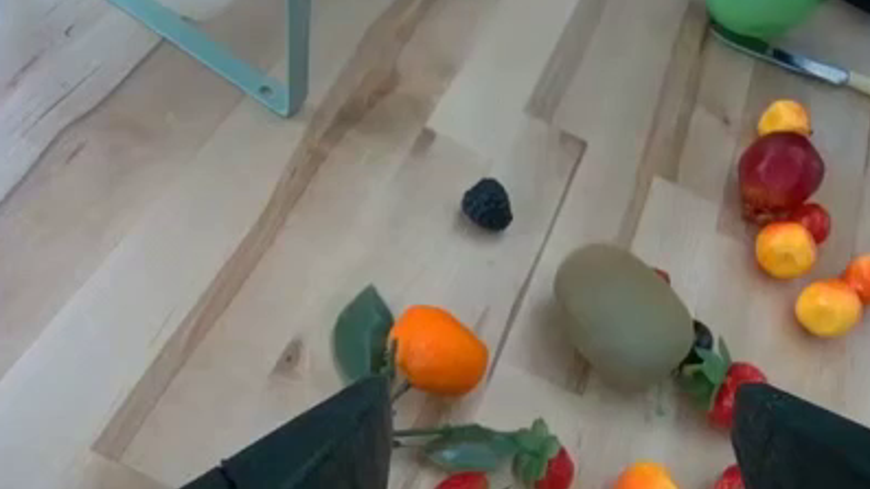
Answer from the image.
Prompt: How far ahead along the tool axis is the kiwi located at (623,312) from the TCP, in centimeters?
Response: 20 centimeters

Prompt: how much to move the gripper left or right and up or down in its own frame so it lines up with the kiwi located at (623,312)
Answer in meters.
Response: Right: 0.04 meters, down: 0.06 meters

